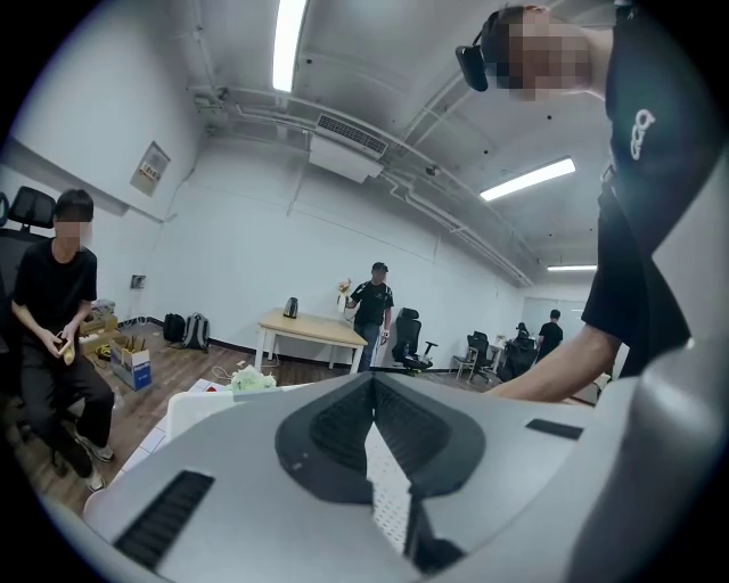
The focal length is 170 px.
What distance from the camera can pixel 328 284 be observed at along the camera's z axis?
2464 mm

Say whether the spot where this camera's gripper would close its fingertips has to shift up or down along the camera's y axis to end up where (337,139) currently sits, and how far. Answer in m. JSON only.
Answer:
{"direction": "up", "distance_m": 1.891}

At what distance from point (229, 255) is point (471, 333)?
481.5cm

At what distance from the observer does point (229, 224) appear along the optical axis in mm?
1915

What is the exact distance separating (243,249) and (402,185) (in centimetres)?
243.2

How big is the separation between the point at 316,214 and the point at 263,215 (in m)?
0.749

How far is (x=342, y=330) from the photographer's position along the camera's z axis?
74.89 inches

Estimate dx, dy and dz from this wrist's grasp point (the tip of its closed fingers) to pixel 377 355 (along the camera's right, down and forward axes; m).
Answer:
(0.154, 1.062, 2.690)

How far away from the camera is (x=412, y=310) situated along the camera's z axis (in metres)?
2.877

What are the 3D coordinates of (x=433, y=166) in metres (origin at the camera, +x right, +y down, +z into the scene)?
(0.806, -1.523, 1.784)

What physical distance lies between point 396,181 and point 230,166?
2501mm

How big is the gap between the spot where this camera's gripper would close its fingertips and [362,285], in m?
2.077

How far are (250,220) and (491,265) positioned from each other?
5174mm

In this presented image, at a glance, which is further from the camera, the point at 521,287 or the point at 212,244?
the point at 521,287

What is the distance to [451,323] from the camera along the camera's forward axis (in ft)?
11.010

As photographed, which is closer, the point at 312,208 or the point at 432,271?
the point at 312,208

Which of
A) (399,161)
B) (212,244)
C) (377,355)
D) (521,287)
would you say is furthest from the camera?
(521,287)

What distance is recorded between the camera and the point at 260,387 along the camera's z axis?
40.2 centimetres

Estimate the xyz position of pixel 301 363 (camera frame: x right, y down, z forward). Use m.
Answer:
(-0.987, 1.096, 2.344)

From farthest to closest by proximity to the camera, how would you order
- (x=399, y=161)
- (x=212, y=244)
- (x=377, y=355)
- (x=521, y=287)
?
(x=521, y=287), (x=377, y=355), (x=399, y=161), (x=212, y=244)

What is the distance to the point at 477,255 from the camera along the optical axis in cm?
363.5

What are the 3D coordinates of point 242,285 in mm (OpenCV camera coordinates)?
(-1699, -65, 2025)

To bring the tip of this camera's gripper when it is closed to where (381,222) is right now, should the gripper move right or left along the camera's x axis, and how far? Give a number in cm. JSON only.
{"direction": "right", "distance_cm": 20.6}

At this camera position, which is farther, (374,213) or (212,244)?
(374,213)

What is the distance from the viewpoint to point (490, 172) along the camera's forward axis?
2.185 meters

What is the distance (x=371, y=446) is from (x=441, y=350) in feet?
10.945

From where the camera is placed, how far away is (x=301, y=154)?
219.2 centimetres
